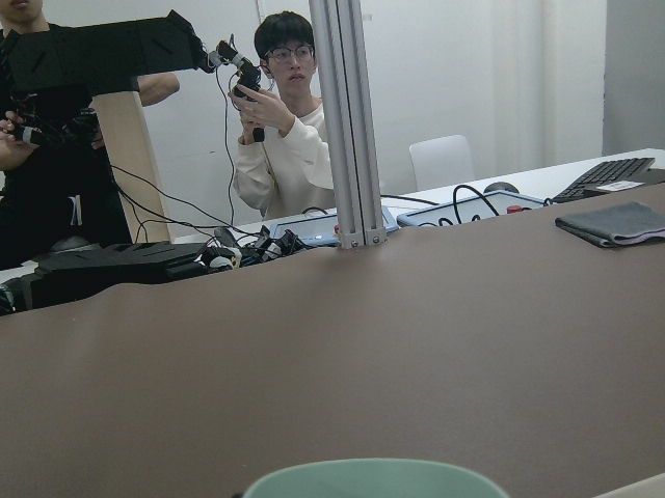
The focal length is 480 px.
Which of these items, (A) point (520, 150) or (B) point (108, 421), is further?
(A) point (520, 150)

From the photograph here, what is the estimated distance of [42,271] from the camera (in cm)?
71.0

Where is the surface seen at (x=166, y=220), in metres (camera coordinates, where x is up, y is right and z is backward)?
(0.081, -0.429, -1.248)

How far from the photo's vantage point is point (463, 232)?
27.98 inches

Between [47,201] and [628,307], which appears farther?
[47,201]

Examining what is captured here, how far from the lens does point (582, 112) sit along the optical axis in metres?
2.259

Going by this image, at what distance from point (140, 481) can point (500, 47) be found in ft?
9.050

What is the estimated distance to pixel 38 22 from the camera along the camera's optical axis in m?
1.242

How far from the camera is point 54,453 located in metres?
0.359

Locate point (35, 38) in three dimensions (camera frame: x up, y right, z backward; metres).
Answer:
(0.477, -0.664, -1.072)

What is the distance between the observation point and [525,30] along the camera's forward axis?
93.39 inches

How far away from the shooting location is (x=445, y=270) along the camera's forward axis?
0.589 metres

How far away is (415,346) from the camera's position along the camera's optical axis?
1.419ft

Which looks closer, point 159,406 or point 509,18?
point 159,406

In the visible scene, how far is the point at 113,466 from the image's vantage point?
1.105 feet

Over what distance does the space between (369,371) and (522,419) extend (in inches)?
4.96

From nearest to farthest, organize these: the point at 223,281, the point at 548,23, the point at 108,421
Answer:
the point at 108,421
the point at 223,281
the point at 548,23

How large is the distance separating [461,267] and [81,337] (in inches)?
17.80

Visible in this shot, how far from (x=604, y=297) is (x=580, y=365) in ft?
0.423

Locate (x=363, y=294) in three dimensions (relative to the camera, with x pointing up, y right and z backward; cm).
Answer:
(-4.9, 3.5, -55.5)

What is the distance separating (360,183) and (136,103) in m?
0.765

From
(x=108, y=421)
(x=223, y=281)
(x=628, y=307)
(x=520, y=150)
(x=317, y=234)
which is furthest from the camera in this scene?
(x=520, y=150)

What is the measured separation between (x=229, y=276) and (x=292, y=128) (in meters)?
0.757
